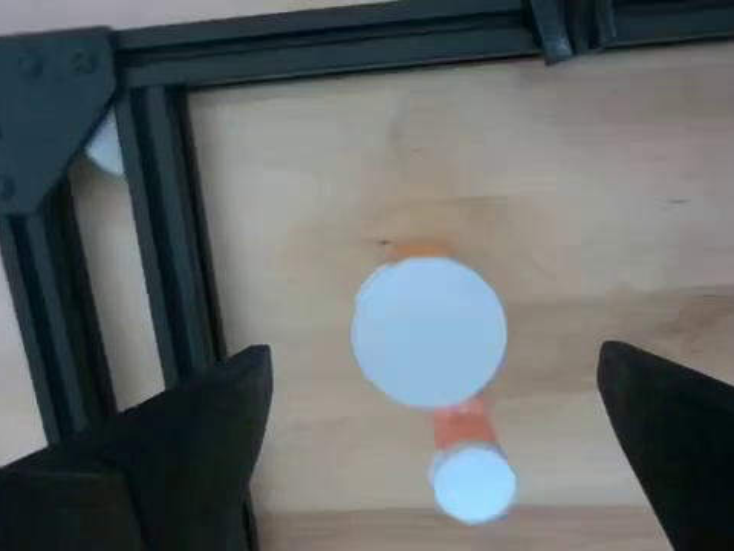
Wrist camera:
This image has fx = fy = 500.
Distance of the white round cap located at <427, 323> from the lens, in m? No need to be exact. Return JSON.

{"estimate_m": 0.14}

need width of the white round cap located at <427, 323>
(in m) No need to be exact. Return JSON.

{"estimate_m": 0.04}

